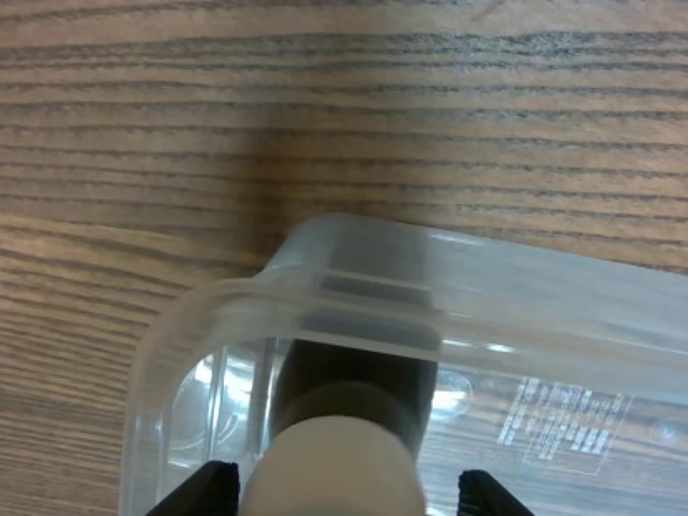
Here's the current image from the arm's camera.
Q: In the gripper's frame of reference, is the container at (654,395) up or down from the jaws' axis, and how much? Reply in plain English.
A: For the arm to point straight at the container at (654,395), its up/down shift in the gripper frame is 1.7 in down.
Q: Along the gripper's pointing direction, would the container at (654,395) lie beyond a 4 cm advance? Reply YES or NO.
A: YES.
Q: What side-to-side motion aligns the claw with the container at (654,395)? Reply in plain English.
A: The side-to-side move that centers the gripper on the container at (654,395) is 4.4 in to the right.
